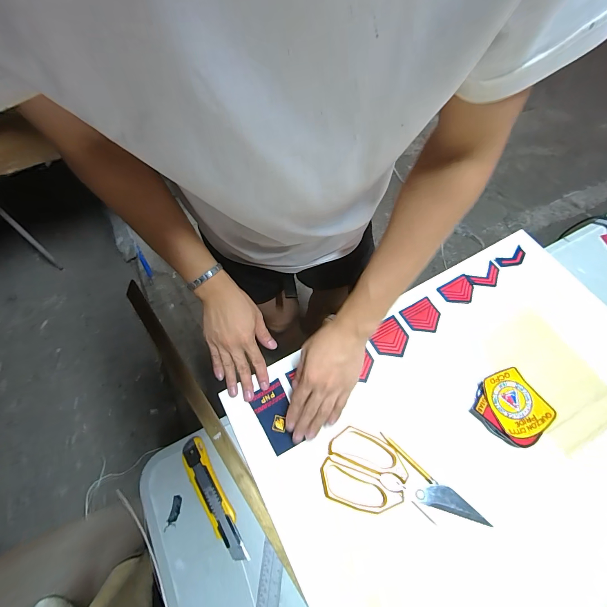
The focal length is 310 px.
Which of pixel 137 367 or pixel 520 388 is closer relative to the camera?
pixel 520 388

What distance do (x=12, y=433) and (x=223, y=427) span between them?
125.1cm

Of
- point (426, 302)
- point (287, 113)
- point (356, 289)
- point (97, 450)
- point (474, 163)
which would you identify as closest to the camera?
point (287, 113)

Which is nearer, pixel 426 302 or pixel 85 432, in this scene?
pixel 426 302

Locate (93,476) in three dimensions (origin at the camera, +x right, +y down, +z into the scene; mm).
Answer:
(-743, 612, 1094)

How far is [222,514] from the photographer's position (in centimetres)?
42.2

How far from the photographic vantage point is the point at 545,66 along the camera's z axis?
0.719 feet

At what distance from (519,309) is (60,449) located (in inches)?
59.27

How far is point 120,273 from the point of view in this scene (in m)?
1.485

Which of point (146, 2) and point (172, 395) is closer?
point (146, 2)

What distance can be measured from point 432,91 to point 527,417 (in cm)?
47.8

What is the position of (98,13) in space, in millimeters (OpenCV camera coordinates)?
(-108, -152, 162)

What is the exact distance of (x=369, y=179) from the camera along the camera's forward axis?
0.973ft

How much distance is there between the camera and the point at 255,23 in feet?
0.554

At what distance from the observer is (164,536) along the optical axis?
1.373 feet

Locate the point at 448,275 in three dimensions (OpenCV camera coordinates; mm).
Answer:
(281, -55, 598)

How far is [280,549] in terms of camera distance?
1.348 feet

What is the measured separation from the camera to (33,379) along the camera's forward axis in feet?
4.092

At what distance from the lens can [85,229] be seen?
4.772 feet

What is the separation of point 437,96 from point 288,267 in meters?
0.335

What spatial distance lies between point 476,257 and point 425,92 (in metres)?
0.468

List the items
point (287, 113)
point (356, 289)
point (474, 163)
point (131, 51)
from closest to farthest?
point (131, 51) → point (287, 113) → point (474, 163) → point (356, 289)

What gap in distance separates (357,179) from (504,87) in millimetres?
123
